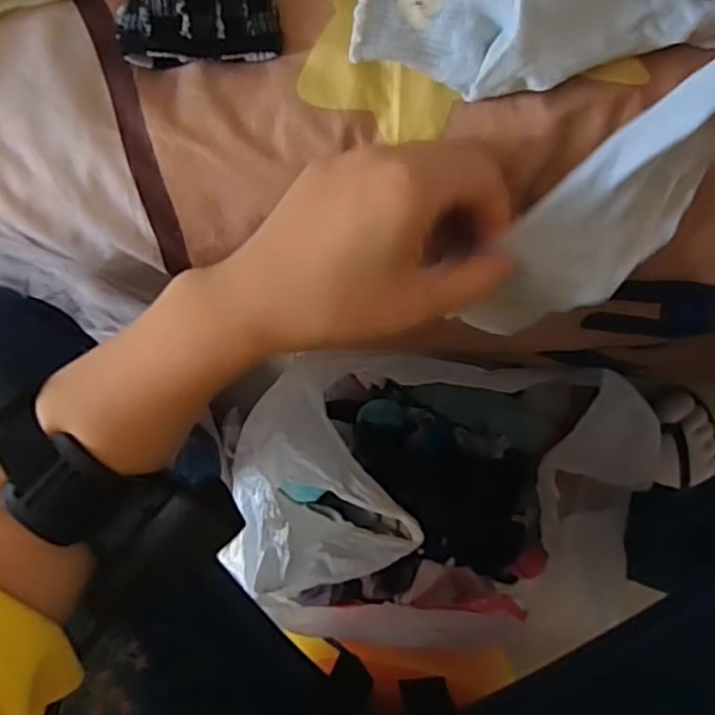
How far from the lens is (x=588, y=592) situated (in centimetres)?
55.2

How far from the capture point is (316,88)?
0.299m

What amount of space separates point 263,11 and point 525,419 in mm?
493

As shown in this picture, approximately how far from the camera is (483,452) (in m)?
0.646

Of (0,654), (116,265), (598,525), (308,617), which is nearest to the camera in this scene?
(0,654)

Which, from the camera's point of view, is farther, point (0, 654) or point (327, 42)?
point (327, 42)

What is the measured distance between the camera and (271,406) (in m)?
0.530

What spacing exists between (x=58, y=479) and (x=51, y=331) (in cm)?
12.2

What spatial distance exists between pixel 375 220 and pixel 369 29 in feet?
0.329

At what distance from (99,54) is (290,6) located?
9.7cm

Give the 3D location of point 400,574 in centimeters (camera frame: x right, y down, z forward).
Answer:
(3.9, 20.4, 65.0)

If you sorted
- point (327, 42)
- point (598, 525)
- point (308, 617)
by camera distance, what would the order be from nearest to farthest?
point (327, 42) → point (308, 617) → point (598, 525)

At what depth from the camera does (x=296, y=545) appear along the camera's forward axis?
0.496 m

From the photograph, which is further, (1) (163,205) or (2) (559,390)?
(2) (559,390)

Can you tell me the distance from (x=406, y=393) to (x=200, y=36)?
17.24 inches

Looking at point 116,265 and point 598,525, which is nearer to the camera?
point 116,265

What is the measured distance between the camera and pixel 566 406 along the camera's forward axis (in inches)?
26.67

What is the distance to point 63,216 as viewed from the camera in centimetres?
31.8

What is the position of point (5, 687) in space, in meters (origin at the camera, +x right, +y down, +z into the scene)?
(-0.132, 0.121, 0.253)

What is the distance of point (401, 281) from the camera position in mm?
256

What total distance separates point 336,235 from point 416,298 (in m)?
0.043

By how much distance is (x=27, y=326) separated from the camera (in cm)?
33.5

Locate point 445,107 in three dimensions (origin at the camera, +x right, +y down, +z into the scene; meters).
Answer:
(0.041, -0.120, 0.298)
